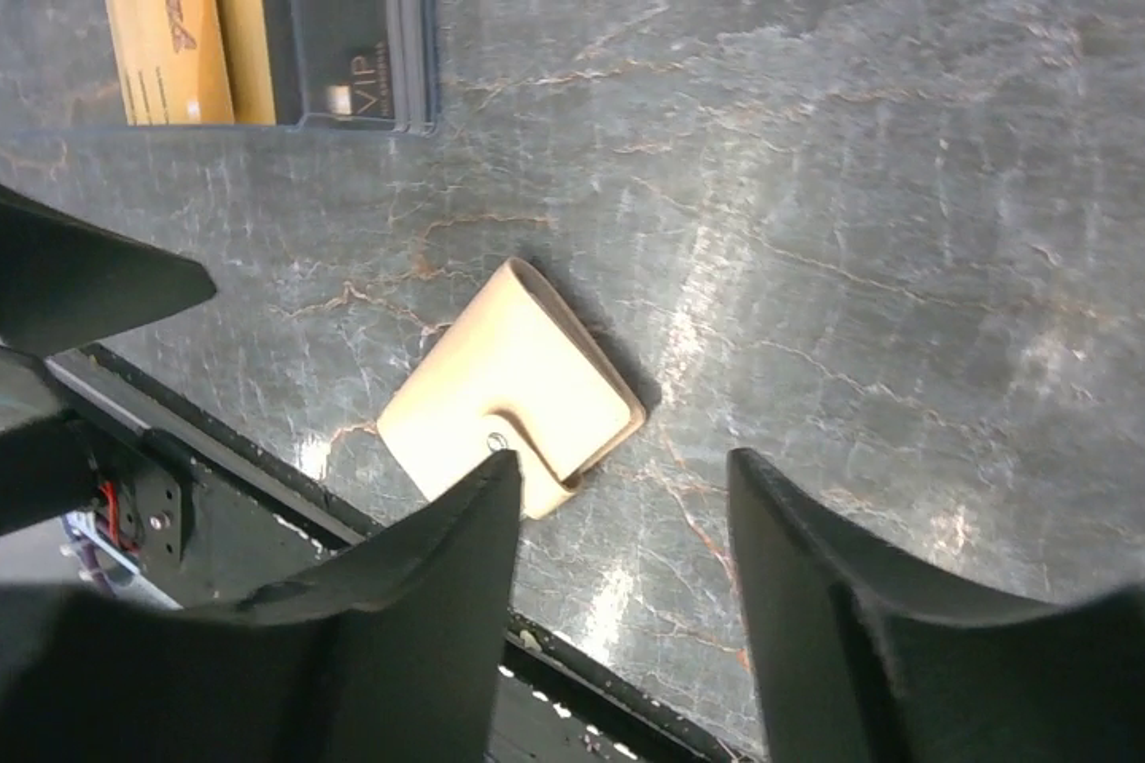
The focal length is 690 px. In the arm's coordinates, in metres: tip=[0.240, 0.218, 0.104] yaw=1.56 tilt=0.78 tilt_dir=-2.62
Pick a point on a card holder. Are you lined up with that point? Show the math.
Card holder: pixel (519, 388)
Spot straight below the gripper: (756, 374)
Error right in the image ~ -0.085 m
Error up in the image ~ -0.010 m
Image right, in the arm's axes = (cos(yaw), sin(yaw)) = (cos(1.56), sin(1.56)) = (0.011, 1.000)
Image up, in the arm's axes = (-sin(yaw), cos(yaw)) = (-1.000, 0.011)
Move = error right * image right + error up * image up = -0.085 * (0.011, 1.000) + (-0.010) * (-1.000, 0.011) = (0.009, -0.085) m
Target = tip + move = (0.240, 0.218) + (0.009, -0.085) = (0.249, 0.133) m
Length of the move = sqrt(0.009**2 + (-0.085)**2) = 0.085 m
Lined up (within 0.02 m)? 0.085 >= 0.02, so no
